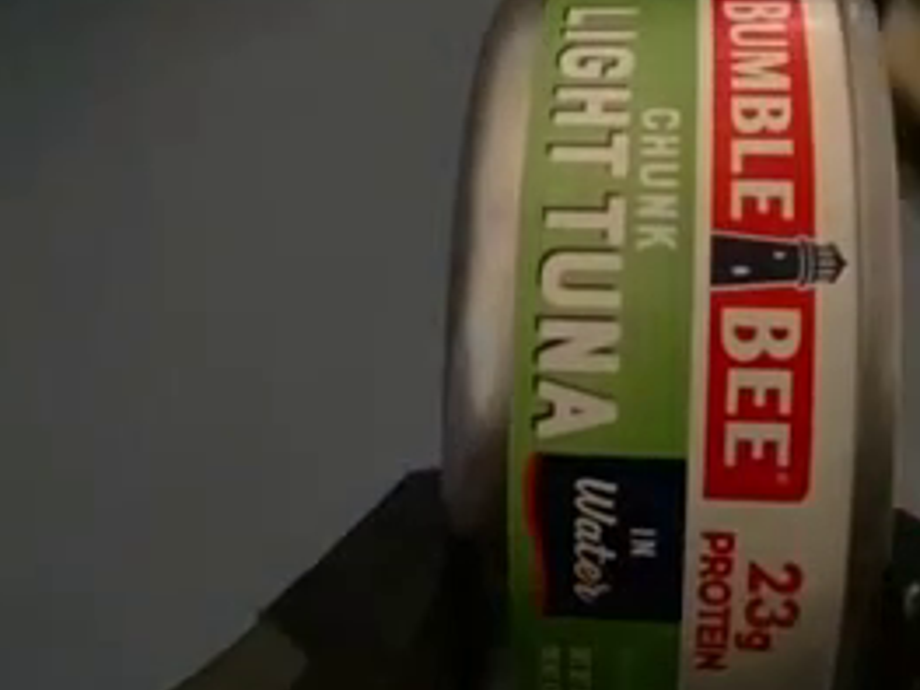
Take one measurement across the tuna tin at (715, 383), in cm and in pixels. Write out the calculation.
Actual size: about 3.3 cm
Edge pixels: (446, 383), (897, 383)
Apparent size = 897 - 446 = 451 px
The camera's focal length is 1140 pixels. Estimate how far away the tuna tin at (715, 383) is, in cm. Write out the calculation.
Depth = focal length * actual size / apparent size = 1140 * 3.3 / 451 = 8.3 cm
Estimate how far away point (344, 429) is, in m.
0.321
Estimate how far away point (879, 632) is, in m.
0.083
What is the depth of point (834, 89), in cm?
8.7
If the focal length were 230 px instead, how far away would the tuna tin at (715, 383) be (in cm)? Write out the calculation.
Depth = focal length * actual size / apparent size = 230 * 3.3 / 451 = 1.7 cm
